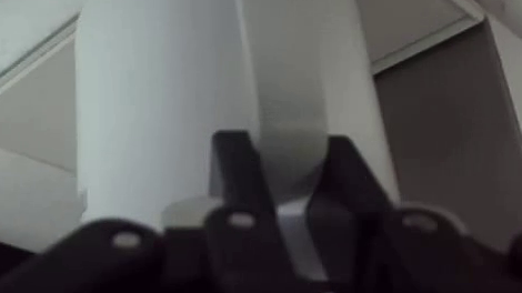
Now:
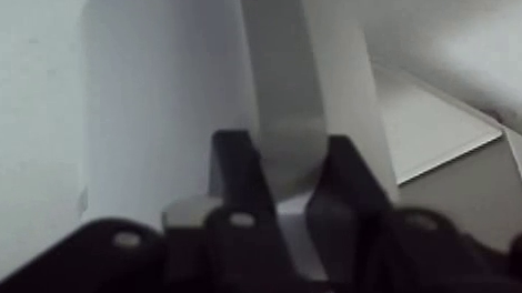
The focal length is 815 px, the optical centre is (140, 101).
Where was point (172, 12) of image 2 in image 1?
moved
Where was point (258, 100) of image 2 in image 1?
moved
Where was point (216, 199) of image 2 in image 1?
on the gripper
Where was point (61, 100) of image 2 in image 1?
out of view
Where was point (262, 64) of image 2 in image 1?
moved
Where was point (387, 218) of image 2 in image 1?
on the gripper
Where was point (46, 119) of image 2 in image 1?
out of view
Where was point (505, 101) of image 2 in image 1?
out of view
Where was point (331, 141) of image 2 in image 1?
on the gripper
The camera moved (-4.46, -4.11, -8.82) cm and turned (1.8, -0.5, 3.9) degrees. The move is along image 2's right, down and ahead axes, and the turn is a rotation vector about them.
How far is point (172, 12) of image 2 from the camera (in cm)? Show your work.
In image 1: it moved, so can't triangulate
Depth by eye ~ 20.7 cm
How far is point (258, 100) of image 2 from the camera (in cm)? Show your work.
In image 1: it moved, so can't triangulate
Depth by eye ~ 16.8 cm
